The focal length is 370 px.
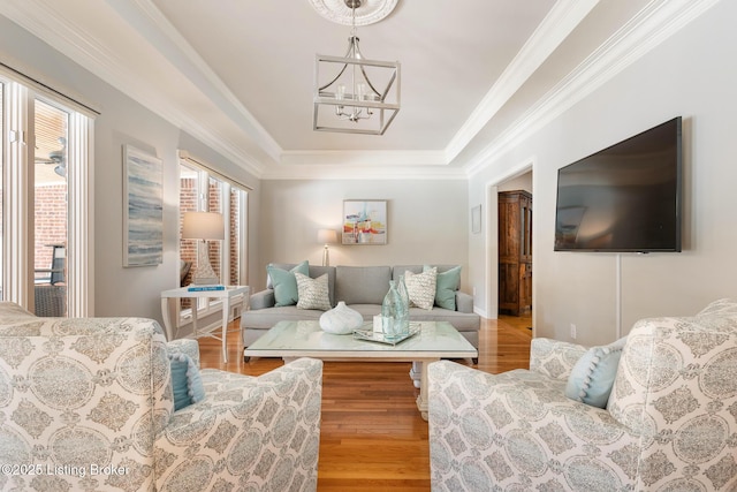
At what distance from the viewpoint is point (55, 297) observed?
7.70 ft

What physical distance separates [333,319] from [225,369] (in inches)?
52.8

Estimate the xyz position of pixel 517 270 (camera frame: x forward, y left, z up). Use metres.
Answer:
(5.61, -2.27, -0.37)

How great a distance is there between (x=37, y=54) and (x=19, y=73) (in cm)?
27

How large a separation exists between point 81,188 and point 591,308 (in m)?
3.70

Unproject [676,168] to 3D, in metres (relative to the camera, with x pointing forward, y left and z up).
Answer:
(1.81, -1.51, 0.38)

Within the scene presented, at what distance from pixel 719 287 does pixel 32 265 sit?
11.8 ft

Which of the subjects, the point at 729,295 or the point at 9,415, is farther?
the point at 729,295

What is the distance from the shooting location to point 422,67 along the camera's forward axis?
3.01 metres

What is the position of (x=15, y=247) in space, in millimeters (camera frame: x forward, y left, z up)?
(2002, 1912, -6)

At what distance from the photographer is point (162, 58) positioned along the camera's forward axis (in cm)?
248

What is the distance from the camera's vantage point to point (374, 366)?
317 cm

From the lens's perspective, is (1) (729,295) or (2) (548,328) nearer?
(1) (729,295)

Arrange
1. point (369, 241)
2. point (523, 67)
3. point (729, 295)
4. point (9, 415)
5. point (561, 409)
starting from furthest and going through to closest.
point (369, 241), point (523, 67), point (729, 295), point (561, 409), point (9, 415)

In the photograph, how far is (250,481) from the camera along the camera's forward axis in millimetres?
1125

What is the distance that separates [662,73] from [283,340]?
267 cm

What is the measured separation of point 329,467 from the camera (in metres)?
1.77

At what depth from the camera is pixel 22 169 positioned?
2014mm

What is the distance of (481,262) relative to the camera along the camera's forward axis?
5434mm

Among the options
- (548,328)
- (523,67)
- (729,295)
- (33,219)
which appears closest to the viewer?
(729,295)

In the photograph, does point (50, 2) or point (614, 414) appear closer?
point (614, 414)

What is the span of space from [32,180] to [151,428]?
1.98 metres

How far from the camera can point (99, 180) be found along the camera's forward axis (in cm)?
257
